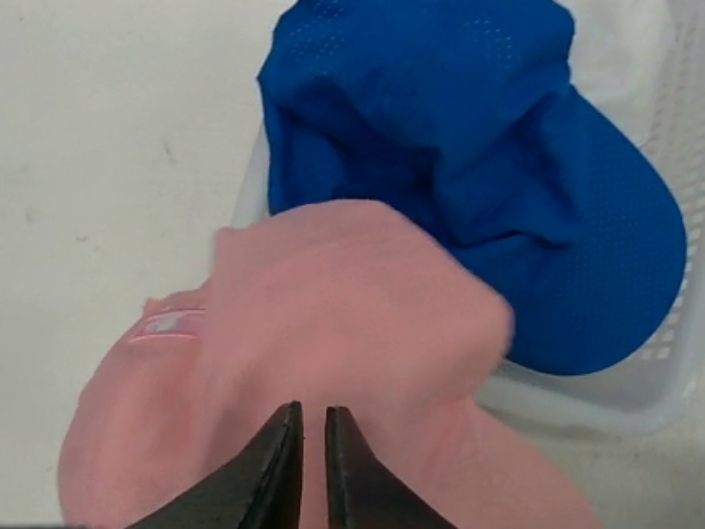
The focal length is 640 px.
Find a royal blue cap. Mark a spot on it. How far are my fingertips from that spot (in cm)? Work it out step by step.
Where the fingertips would meet: pixel (317, 416), depth ≈ 14.9 cm
Royal blue cap: pixel (416, 88), depth ≈ 27.0 cm
Ahead = object depth − fingertip depth = 27.0 − 14.9 = 12.1 cm
Right of the fingertips ≈ 3.8 cm
Down from the fingertips ≈ -12.4 cm
Straight-line distance = √(ahead² + right² + down²) = √(12.1² + 3.8² + (-12.4)²) = 17.7 cm
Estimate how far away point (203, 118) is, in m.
0.464
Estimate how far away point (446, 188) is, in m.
0.299
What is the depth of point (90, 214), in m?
0.455
